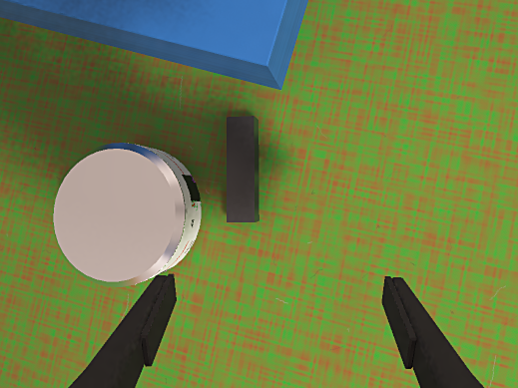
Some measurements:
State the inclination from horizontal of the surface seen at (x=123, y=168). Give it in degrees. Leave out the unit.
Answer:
0
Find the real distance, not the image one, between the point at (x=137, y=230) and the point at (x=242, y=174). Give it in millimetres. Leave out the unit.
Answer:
68
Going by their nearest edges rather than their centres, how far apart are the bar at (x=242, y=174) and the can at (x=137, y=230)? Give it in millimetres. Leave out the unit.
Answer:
19
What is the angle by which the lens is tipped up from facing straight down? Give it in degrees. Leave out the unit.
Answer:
12
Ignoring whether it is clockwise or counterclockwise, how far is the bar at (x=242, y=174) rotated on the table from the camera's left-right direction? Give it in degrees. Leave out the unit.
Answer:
89
